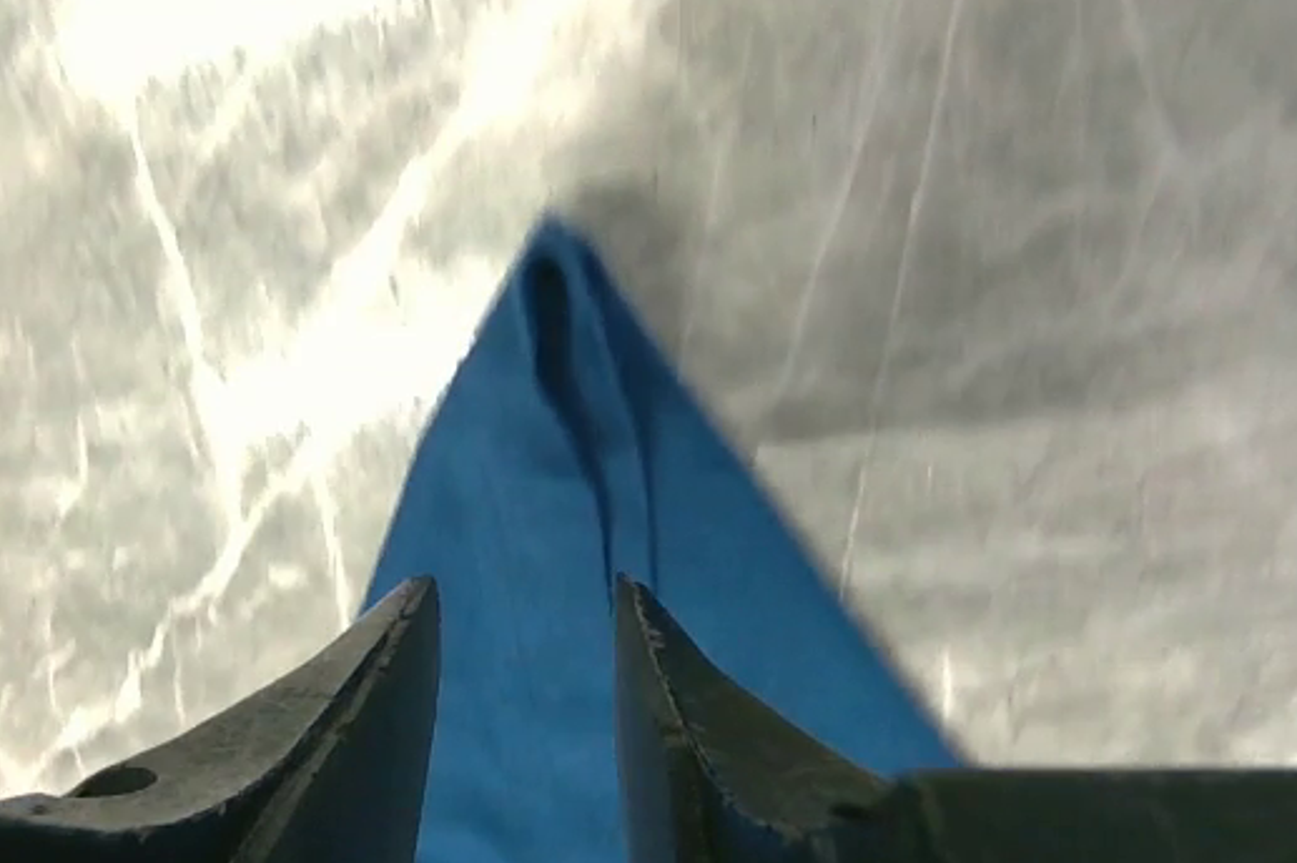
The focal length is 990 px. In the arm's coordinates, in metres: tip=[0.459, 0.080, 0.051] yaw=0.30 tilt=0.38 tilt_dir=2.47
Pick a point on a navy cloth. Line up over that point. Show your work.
Navy cloth: at (573, 472)
Where the gripper would land: (569, 490)
Gap right in the image: about 0.001 m
Gap up in the image: about 0.004 m
Image right, in the arm's axes = (cos(yaw), sin(yaw)) = (cos(0.30), sin(0.30)) = (0.955, 0.296)
Image up, in the arm's axes = (-sin(yaw), cos(yaw)) = (-0.296, 0.955)
Move = gap right * image right + gap up * image up = 0.001 * (0.955, 0.296) + 0.004 * (-0.296, 0.955) = (0.000, 0.004) m
Target = tip + move = (0.459, 0.080) + (0.000, 0.004) = (0.459, 0.084) m
Distance to move = sqrt(0.000^2 + 0.004^2) = 0.004 m
Already lined up (within 0.02 m)? 0.004 < 0.02, so yes
